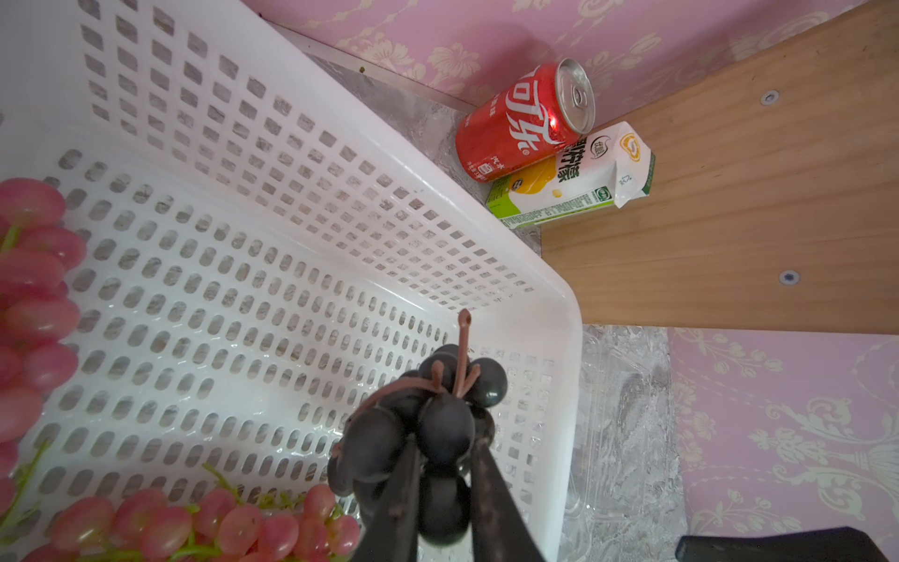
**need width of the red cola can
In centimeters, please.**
about 6.0 centimeters

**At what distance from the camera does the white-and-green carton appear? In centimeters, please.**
about 24.9 centimeters

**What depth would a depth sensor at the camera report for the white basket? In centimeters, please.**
about 21.1 centimeters

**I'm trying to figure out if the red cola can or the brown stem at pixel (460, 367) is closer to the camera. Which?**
the brown stem

